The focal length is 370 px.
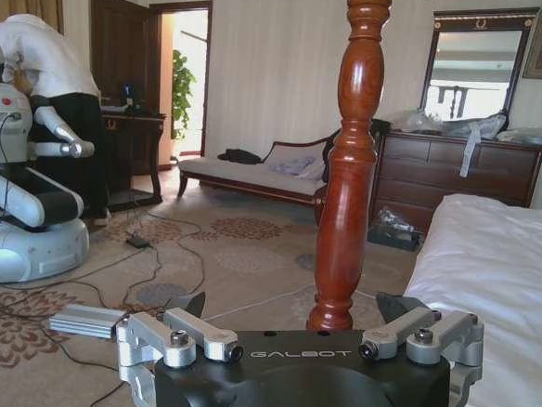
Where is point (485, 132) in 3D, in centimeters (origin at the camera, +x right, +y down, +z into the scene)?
(162.1, -53.5, 276.6)

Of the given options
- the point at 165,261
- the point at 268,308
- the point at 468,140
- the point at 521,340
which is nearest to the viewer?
the point at 521,340

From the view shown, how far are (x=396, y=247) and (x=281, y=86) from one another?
207.3cm

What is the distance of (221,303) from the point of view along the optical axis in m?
1.746

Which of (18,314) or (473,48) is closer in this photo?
(18,314)

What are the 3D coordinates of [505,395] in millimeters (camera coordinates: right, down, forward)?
(235, 193, 359)

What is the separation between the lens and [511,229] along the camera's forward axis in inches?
43.46

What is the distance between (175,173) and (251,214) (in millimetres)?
1900

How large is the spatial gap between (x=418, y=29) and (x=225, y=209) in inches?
92.48

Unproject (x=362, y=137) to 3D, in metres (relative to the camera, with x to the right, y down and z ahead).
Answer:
(0.166, -0.120, 0.668)

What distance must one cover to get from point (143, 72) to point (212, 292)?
3.557 meters

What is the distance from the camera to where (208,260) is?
222.1 cm

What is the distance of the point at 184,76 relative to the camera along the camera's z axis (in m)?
5.321

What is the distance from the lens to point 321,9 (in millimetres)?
3604

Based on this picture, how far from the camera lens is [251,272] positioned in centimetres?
212.0

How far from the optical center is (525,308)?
568 millimetres

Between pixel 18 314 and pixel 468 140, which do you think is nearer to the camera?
pixel 18 314

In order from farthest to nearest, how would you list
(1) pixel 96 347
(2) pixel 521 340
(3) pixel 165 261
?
(3) pixel 165 261 → (1) pixel 96 347 → (2) pixel 521 340

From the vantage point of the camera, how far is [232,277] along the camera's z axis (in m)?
2.037

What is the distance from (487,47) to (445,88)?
422 millimetres

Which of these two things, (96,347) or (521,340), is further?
(96,347)

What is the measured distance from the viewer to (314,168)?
10.508 ft

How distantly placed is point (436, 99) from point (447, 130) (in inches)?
18.34
